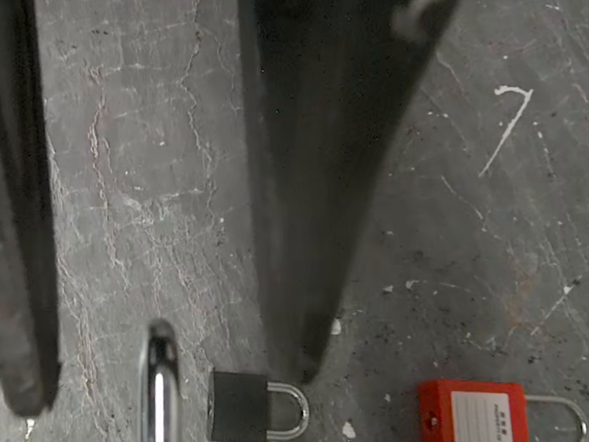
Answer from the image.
So is the spot at (114,90) further from the camera than 50 cm, would you say? Reply YES or NO. Answer: NO
camera to the spot at (478,66) distance pls
I need it in centimeters. Answer: The depth is 40.4 cm.
closer to camera: the spot at (183,255) or the spot at (508,123)? Answer: Closer: the spot at (183,255)
If I'm looking through this camera, how far away is the spot at (132,171) (centimeters)? Answer: I'd estimate 30.6 cm.
What's the range from the camera to the spot at (584,339) (centimeters)? Answer: I'd estimate 36.7 cm.
